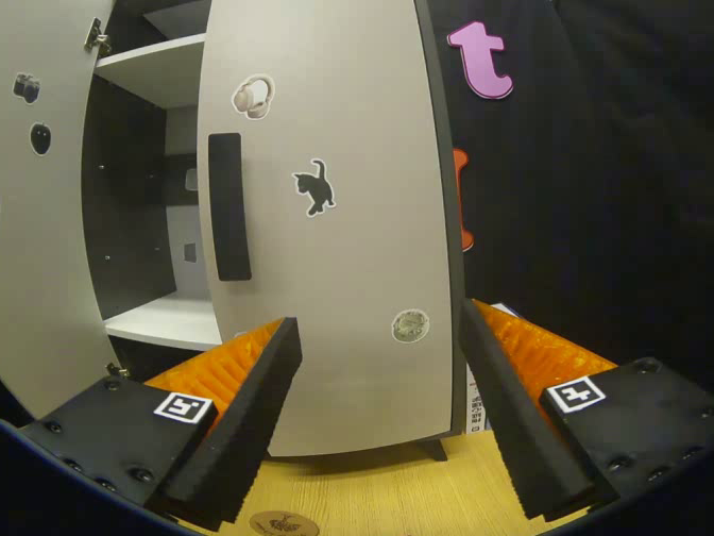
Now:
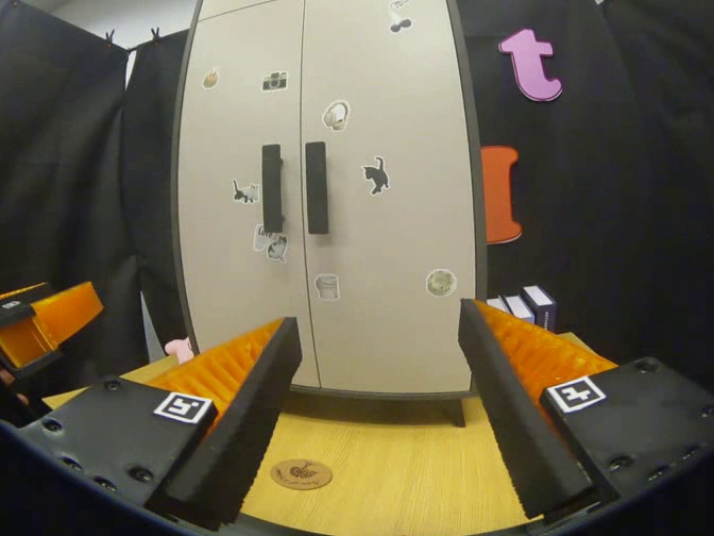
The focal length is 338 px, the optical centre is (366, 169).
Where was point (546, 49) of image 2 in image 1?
[497, 44]
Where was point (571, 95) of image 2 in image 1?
[522, 93]
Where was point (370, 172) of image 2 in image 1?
[305, 182]
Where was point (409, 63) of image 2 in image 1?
[359, 33]
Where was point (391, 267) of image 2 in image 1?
[342, 309]
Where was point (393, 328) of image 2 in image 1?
[351, 383]
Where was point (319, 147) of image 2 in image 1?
[230, 141]
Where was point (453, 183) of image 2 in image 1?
[420, 192]
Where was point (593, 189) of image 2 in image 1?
[549, 193]
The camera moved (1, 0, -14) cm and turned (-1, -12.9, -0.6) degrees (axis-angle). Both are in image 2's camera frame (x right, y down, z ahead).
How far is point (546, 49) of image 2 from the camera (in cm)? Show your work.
Match in image 1: (497, 44)
Lens distortion: too large to triangulate
Depth by eye ~ 96.9 cm
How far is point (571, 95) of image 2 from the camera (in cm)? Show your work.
Match in image 1: (522, 93)
Lens distortion: too large to triangulate
Depth by eye ~ 93.8 cm
